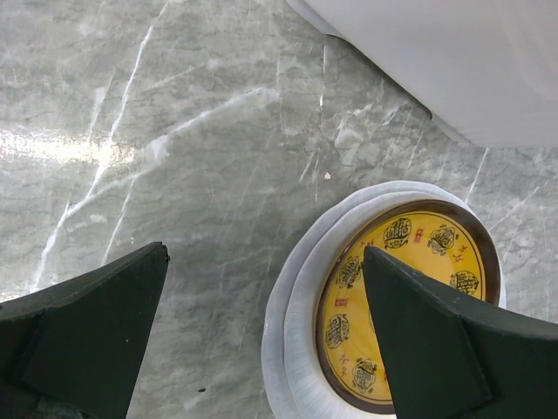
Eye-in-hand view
Prompt: How much further along its pointing direction must the tool tip go to reach the level of the yellow plate near x=431, y=235? Tell me briefly.
Response: It's 2.4 inches.

Prompt: Tell me which way, left or right, the TCP should go for the yellow plate near x=431, y=235. Tell me briefly.
Response: For the yellow plate near x=431, y=235, it's right.

